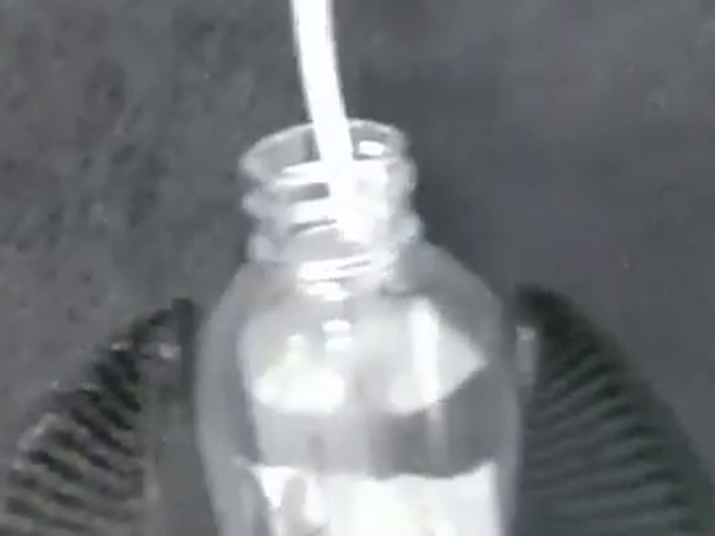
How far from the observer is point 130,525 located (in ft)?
0.302

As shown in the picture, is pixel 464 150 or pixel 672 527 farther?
pixel 464 150

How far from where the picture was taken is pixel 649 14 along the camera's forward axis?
12.3cm

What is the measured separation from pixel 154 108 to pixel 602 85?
64mm

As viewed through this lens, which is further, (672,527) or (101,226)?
(101,226)

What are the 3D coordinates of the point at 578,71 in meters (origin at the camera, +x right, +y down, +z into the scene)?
(0.032, -0.028, 0.126)

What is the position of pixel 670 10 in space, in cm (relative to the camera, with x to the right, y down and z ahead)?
(4.4, -3.6, 12.3)

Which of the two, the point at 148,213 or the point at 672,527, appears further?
the point at 148,213

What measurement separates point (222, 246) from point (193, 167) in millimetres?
13

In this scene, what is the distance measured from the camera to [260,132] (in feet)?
0.412

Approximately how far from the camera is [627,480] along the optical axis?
0.310ft

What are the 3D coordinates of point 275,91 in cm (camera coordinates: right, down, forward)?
(-1.1, -2.5, 12.3)

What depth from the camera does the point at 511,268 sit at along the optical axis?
0.458 feet

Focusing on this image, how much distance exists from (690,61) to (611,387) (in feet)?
0.169

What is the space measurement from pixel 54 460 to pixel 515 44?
80 mm

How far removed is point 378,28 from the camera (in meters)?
0.121

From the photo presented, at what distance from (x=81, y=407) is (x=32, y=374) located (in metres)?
0.042

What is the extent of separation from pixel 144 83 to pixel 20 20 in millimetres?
18

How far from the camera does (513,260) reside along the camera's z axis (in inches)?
5.48

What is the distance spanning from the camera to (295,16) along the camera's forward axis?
0.389ft

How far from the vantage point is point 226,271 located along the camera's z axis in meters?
0.136
